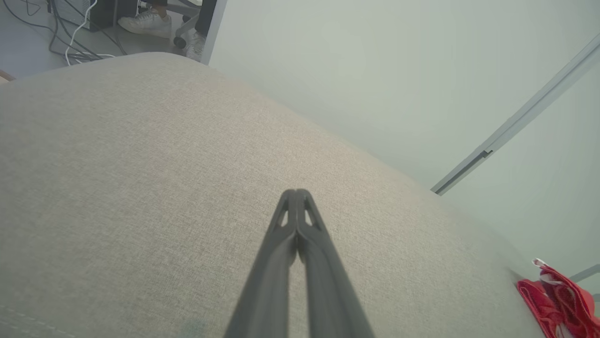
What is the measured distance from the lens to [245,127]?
1.126 feet

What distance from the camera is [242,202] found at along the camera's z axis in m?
0.241

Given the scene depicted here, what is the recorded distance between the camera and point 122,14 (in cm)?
132.0

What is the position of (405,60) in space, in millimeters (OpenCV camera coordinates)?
(330, -374, 712)

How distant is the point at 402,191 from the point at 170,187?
1.335 feet

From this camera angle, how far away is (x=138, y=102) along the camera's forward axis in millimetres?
281

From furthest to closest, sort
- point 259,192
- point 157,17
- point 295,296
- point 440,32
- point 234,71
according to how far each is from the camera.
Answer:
point 157,17
point 234,71
point 440,32
point 259,192
point 295,296

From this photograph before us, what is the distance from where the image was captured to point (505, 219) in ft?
3.253

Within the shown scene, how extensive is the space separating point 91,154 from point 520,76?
3.462 ft

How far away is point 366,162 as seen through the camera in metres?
0.489

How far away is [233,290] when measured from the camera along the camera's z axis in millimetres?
184

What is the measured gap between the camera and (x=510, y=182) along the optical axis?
2.923 ft

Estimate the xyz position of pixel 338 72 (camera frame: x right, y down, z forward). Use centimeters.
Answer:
(12.6, -35.3, 75.7)

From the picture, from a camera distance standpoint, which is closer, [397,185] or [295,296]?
[295,296]

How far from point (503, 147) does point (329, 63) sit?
0.706 metres

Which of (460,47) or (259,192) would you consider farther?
(460,47)

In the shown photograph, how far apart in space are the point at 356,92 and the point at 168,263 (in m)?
0.766

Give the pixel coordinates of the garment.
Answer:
(558, 301)
